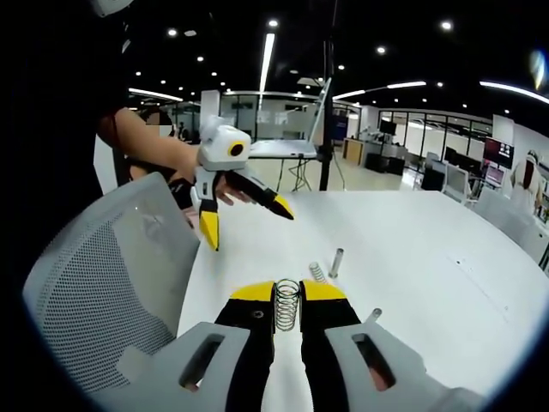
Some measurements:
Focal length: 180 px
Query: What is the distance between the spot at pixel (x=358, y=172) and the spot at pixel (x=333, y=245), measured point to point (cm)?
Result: 431.4 centimeters
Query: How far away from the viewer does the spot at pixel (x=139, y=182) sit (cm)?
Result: 23.2 centimeters
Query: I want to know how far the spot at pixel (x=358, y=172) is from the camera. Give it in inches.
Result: 165.5 inches
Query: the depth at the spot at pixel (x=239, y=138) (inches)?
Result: 9.9 inches
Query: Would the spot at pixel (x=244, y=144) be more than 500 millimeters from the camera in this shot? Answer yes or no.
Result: no
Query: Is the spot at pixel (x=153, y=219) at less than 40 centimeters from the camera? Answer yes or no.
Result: yes
